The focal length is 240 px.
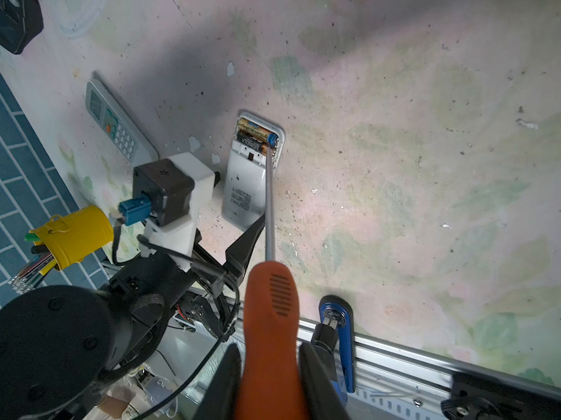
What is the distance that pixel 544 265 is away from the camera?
18.6 cm

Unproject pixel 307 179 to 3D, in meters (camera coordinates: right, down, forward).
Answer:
(0.027, -0.028, 0.245)

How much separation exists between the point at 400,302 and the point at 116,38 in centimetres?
43.3

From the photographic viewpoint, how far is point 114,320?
13.2 cm

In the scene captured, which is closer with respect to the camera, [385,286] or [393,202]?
[393,202]

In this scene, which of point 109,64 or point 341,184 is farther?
point 109,64

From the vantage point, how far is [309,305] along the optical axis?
0.32 metres

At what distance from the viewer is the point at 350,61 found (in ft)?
0.62

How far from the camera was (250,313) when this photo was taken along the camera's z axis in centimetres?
8.3

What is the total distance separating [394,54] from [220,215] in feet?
0.82

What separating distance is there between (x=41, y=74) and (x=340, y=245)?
554 millimetres

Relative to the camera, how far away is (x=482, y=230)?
0.637ft

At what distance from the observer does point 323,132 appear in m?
0.22

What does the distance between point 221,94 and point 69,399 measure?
249 millimetres

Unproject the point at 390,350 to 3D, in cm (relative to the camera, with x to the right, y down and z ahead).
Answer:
(13.3, 16.1, 29.0)

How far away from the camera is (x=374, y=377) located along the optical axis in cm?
31.8

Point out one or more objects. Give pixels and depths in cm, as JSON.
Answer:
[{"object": "screwdriver", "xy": [270, 298], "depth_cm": 8.5}]

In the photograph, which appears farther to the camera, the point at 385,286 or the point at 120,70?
the point at 120,70
